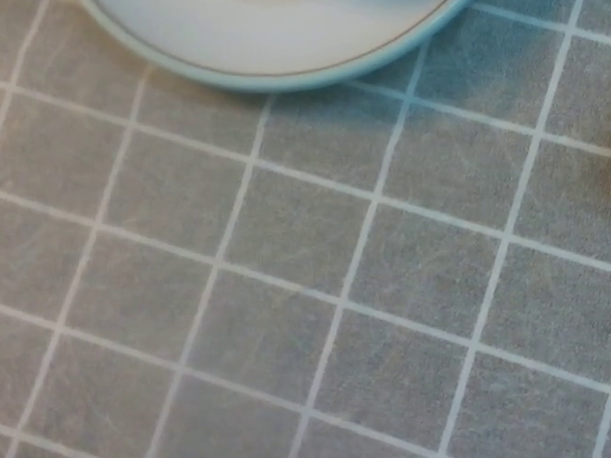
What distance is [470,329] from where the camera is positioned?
287mm

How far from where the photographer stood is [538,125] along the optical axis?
0.290 m

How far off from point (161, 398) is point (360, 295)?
0.263ft

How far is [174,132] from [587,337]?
0.167 m

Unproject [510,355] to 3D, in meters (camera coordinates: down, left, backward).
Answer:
(0.043, -0.070, -0.282)

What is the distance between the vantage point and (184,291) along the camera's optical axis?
0.313 m

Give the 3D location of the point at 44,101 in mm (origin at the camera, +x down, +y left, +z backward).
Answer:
(-49, 99, -337)

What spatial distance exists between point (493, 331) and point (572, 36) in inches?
4.30

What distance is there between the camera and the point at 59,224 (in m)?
0.329

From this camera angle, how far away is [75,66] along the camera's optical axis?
13.21 inches

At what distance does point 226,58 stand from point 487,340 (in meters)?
0.136

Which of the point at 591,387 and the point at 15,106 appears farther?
the point at 15,106

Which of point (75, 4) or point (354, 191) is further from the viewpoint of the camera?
point (75, 4)

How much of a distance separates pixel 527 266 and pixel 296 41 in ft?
0.377

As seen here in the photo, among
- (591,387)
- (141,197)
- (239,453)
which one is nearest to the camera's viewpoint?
(591,387)

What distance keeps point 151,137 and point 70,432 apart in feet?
0.363

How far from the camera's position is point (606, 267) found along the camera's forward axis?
0.914 feet

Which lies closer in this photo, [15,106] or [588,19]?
[588,19]

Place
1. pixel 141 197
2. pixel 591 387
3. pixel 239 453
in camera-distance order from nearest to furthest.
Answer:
1. pixel 591 387
2. pixel 239 453
3. pixel 141 197

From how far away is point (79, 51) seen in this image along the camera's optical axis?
1.103 feet

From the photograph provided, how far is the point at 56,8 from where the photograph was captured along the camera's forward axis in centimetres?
34.1

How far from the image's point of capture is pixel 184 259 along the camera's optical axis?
1.034ft

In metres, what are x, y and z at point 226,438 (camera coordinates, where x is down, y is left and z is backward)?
(0.074, 0.027, -0.302)
